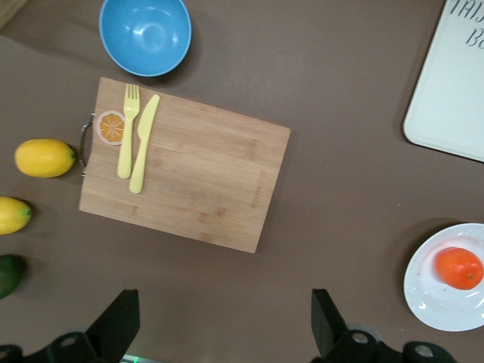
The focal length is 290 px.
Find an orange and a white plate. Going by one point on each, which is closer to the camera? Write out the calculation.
Orange: at (457, 266), depth ≈ 52.0 cm
White plate: at (446, 308), depth ≈ 57.8 cm
Comparison: 52.0 < 57.8
Closer to the camera: orange
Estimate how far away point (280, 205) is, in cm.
54.3
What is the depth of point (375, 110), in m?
0.514
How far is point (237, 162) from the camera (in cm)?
51.4
